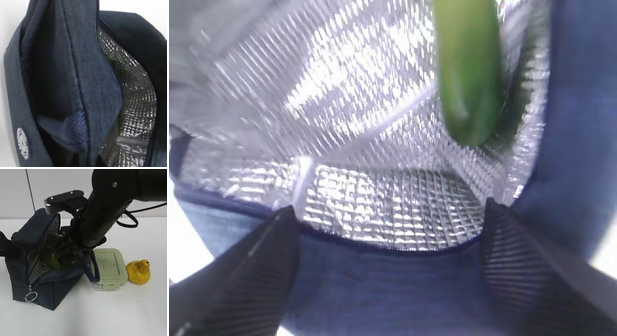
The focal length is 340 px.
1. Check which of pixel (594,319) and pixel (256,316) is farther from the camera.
pixel (256,316)
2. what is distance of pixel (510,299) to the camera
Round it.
about 10 cm
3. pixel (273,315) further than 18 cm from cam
no
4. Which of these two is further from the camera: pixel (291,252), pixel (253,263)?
pixel (291,252)
